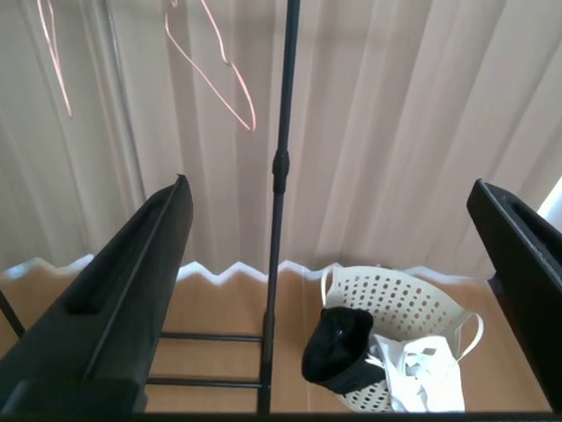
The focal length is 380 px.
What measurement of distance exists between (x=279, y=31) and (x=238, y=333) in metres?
1.004

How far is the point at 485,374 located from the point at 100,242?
1477 millimetres

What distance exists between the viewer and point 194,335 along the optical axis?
4.464 feet

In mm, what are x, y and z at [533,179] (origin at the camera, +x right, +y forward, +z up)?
(880, 1274, 108)

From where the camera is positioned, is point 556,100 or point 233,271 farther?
point 233,271

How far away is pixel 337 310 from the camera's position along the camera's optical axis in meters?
1.027

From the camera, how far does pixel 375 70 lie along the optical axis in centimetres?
104.3

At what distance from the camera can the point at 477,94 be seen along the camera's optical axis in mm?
1066

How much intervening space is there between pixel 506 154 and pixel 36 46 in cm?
139.3

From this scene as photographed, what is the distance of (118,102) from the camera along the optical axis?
105.7cm

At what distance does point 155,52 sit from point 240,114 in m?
0.281

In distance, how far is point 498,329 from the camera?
1.461 metres

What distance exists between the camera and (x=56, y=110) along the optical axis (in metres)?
1.100

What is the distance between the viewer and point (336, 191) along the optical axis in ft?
4.332

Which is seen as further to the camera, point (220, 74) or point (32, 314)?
point (32, 314)

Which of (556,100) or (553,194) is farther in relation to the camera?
(553,194)

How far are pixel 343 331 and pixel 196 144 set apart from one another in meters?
0.699

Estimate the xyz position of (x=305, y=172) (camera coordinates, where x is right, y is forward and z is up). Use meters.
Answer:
(0.085, 1.328, 0.133)

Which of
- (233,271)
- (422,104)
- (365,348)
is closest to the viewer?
(365,348)

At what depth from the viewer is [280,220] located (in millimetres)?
853

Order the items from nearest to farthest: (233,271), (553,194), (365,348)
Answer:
(365,348)
(553,194)
(233,271)

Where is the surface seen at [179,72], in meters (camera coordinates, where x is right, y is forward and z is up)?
(-0.277, 1.062, 0.381)

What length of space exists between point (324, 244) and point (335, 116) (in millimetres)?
550
